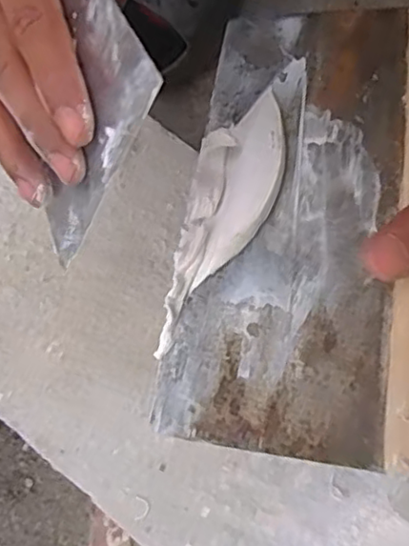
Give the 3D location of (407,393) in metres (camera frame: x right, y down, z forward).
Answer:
(0.067, 0.040, 0.222)

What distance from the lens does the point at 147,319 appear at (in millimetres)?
392

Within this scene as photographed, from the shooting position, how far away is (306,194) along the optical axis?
26.3 centimetres

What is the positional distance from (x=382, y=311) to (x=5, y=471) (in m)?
0.48

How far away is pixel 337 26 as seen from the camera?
0.29 meters

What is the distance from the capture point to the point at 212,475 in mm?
382

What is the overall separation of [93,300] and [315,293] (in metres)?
0.18

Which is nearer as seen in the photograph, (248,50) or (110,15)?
(110,15)

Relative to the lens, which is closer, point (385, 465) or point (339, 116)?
point (385, 465)

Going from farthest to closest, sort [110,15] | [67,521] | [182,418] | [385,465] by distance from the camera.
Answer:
[67,521]
[182,418]
[385,465]
[110,15]

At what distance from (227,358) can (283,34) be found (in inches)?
6.01

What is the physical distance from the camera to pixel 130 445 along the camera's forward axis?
38.2cm

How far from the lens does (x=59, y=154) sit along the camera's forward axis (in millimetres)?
228

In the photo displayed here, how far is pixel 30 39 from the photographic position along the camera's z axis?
0.701ft

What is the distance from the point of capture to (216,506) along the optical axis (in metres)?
0.38

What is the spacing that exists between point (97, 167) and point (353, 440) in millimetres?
130

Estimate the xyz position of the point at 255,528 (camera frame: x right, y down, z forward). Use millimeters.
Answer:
(28, 144, 378)

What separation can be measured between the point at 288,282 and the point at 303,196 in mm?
37

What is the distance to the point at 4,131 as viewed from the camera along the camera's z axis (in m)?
0.24

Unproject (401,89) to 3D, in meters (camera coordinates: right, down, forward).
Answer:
(0.083, -0.078, 0.271)

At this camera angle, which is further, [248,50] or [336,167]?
[248,50]

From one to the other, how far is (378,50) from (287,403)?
0.16 m

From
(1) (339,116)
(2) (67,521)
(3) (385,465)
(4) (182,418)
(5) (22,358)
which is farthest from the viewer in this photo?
(2) (67,521)
